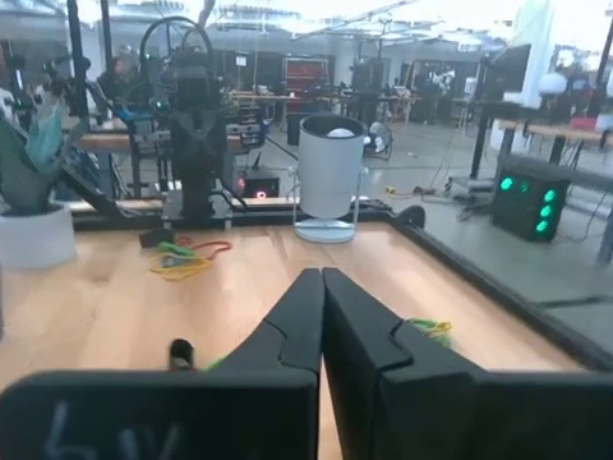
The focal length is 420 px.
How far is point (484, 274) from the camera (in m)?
0.566
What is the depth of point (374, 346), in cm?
6.8
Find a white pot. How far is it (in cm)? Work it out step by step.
Position in the image: (33, 237)
Endpoints: (32, 216), (37, 268)
Span in the image = sqrt((37 - 32)**2 + (268 - 216)**2) = 52 px
Real span ~ 7.3 cm
Depth = focal length * real span / span in the image = 420 * 7.3 / 52 = 59.0 cm
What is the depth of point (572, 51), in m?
3.257
